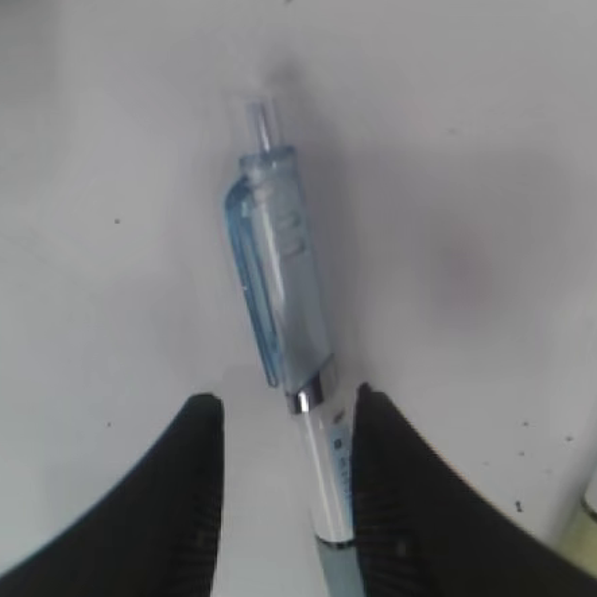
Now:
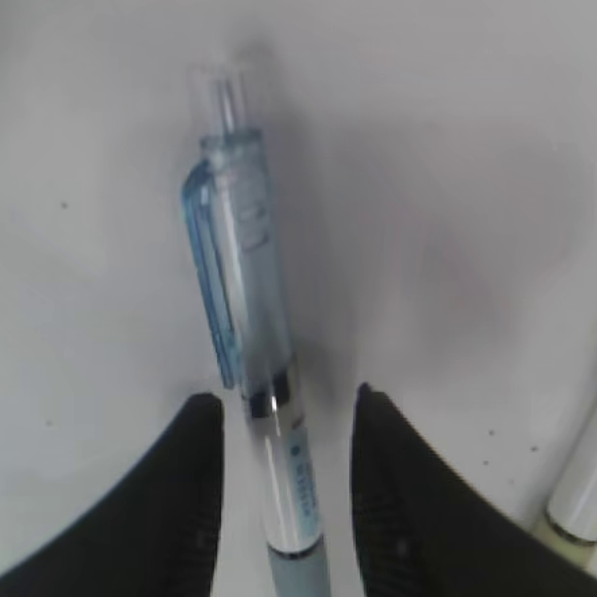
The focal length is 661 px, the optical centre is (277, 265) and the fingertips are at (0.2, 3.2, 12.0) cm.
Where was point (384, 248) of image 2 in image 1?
[412, 253]
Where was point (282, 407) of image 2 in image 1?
[322, 403]
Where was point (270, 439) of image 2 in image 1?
[313, 432]
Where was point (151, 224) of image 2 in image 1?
[198, 237]
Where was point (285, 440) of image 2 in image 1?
[327, 433]
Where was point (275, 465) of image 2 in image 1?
[319, 458]
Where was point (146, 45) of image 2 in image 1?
[188, 76]
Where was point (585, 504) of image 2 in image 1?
out of view
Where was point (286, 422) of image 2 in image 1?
[328, 416]
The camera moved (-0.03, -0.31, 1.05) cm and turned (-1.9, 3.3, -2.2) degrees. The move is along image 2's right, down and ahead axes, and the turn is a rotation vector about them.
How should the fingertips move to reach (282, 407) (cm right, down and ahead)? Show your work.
Match in image 1: (322, 403)
Lens distortion: small
With the camera's turn undone = (322, 403) rotated by (1.9, -3.3, 2.2) degrees = (279, 381)
Parallax in y = 381 - 407 = -26 px
Pixels from centre = 381 - 265 = 116 px
Depth = (focal length × move down - pixels from centre × move ahead) / parallax = (661 × (-0.31) - 116 × 1.05) / (-26) = (-204.91 - 121.8) / (-26) = -326.71 / (-26) = 12.6 cm
Right of the camera = (x - centre x) × depth / focal length = (282 - 277) × 12.6 / 661 = 0.1 cm
Down from the camera = (y - centre y) × depth / focal length = (407 - 265) × 12.6 / 661 = 2.7 cm
From the fingertips = (right, down, depth) - fingertips = (0.1, 2.7, 12.6) - (0.2, 3.2, 12.0) = (-0.1, -0.5, 0.6) cm
Between the fingers? maybe
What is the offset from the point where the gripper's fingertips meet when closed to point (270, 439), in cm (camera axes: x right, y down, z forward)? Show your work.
Match in image 1: (313, 432)
Lens distortion: small
With the camera's turn undone = (313, 432) rotated by (1.9, -3.3, 2.2) degrees = (269, 409)
Parallax in y = 409 - 439 = -30 px
Pixels from centre = 409 - 265 = 144 px
Depth = (focal length × move down - pixels from centre × move ahead) / parallax = (661 × (-0.31) - 144 × 1.05) / (-30) = (-204.91 - 151.2) / (-30) = -356.11 / (-30) = 11.9 cm
Right of the camera = (x - centre x) × depth / focal length = (270 - 277) × 11.9 / 661 = -0.1 cm
Down from the camera = (y - centre y) × depth / focal length = (439 - 265) × 11.9 / 661 = 3.1 cm
From the fingertips = (right, down, depth) - fingertips = (-0.1, 3.1, 11.9) - (0.2, 3.2, 12.0) = (-0.3, -0.1, -0.1) cm
Between the fingers? yes
